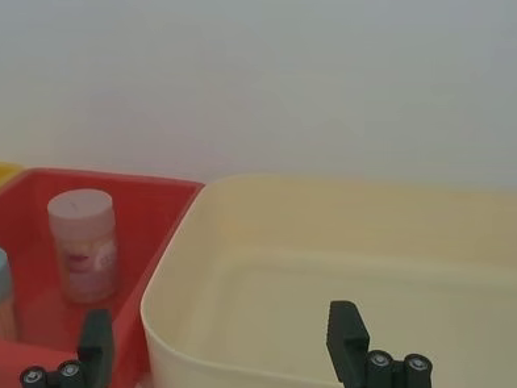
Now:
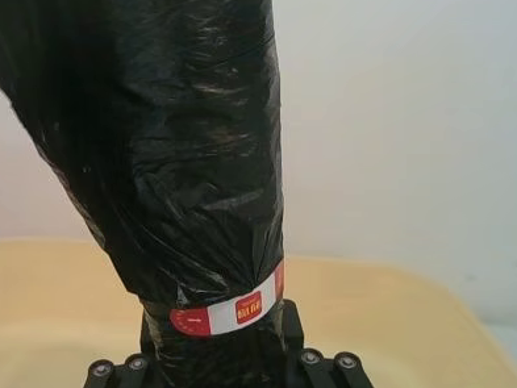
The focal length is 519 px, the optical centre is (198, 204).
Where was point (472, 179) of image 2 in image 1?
out of view
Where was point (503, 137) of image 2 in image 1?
out of view
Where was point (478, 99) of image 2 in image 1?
out of view
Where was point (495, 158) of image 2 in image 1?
out of view
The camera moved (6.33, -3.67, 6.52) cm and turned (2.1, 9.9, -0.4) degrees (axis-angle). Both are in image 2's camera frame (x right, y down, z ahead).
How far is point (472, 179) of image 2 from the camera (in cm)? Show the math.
Same point in image 1: out of view, so can't triangulate
Estimated depth: about 40.1 cm
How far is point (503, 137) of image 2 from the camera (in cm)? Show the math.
Same point in image 1: out of view, so can't triangulate
Estimated depth: about 38.2 cm
